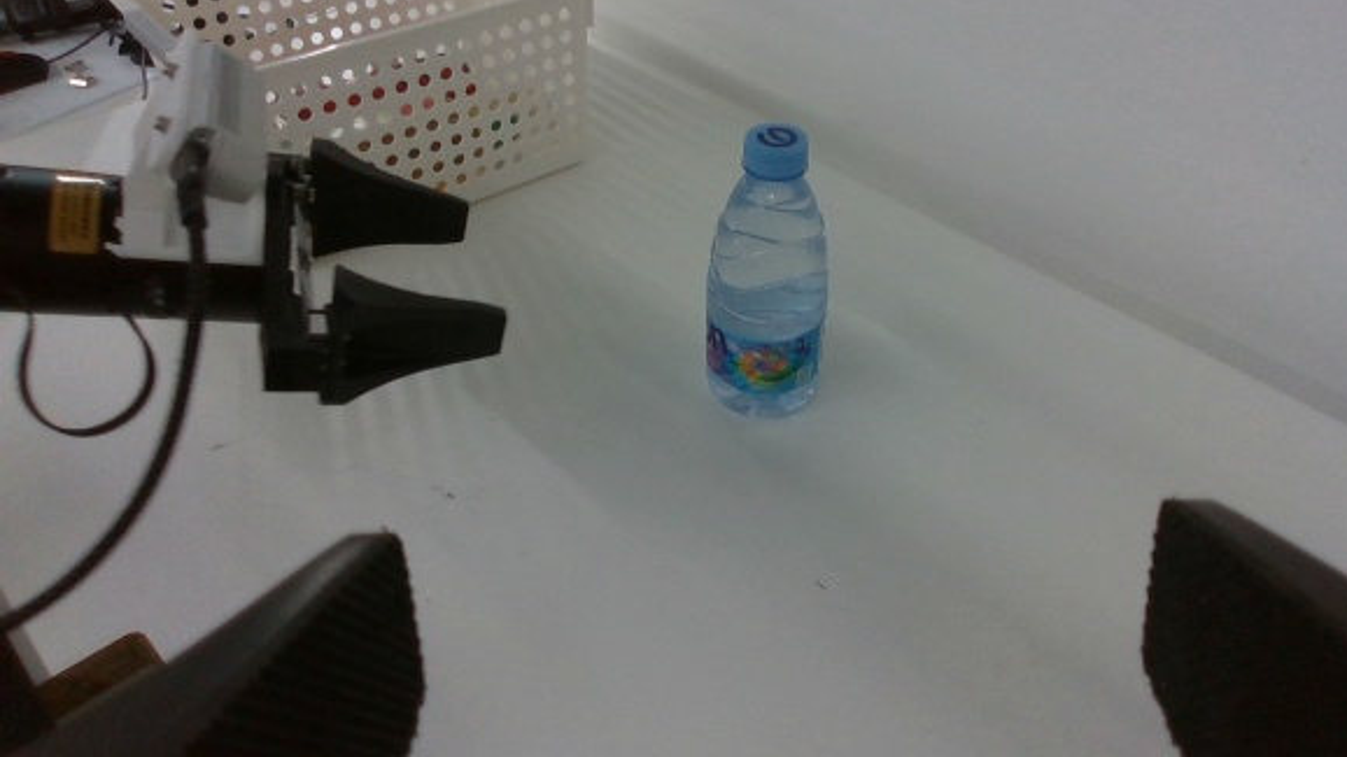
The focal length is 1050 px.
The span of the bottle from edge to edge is 6.0 centimetres.
